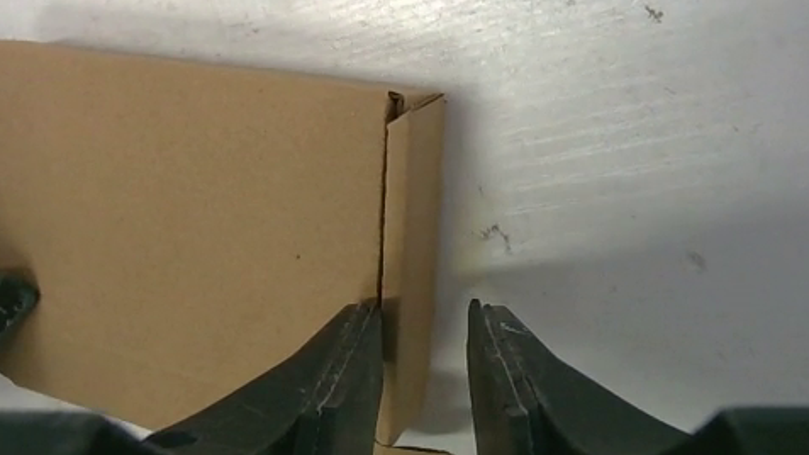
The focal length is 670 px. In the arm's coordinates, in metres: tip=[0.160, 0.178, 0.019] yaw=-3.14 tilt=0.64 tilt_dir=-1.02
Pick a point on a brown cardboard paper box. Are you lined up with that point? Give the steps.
Brown cardboard paper box: pixel (195, 211)
Where the gripper would land if it went straight down: (414, 285)
Error right in the image ≈ -0.054 m
Error up in the image ≈ 0.012 m
Image right, in the arm's axes = (cos(yaw), sin(yaw)) = (cos(-3.14), sin(-3.14)) = (-1.000, -0.002)
Image up, in the arm's axes = (-sin(yaw), cos(yaw)) = (0.002, -1.000)
Move = error right × image right + error up × image up = -0.054 × (-1.000, -0.002) + 0.012 × (0.002, -1.000) = (0.054, -0.012) m
Target = tip + move = (0.160, 0.178) + (0.054, -0.012) = (0.214, 0.166) m
Distance to move = √(0.054² + (-0.012)²) = 0.055 m
Lined up (within 0.02 m)? 0.055 ≥ 0.02, so no
